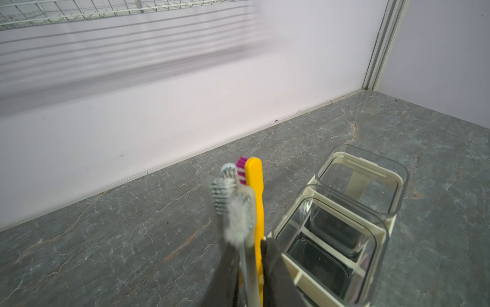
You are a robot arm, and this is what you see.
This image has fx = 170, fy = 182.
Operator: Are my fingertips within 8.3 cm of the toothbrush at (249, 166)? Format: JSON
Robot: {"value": true}
